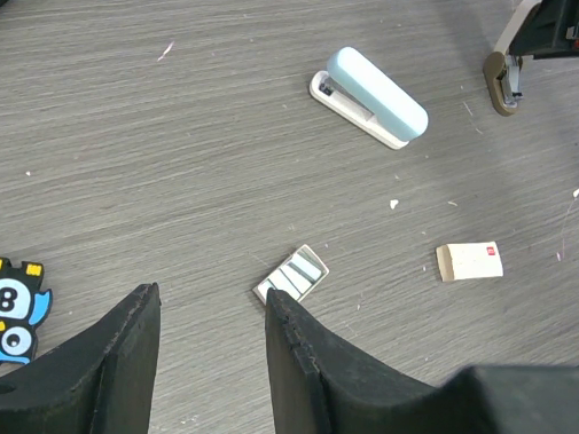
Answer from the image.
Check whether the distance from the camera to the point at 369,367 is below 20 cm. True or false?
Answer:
true
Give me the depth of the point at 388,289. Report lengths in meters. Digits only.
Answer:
0.430
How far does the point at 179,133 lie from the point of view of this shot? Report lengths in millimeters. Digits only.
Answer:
399
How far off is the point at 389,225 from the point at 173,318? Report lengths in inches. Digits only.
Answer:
8.2
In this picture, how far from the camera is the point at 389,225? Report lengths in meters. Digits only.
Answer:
0.452
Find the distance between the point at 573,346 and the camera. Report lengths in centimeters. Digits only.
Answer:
49.1
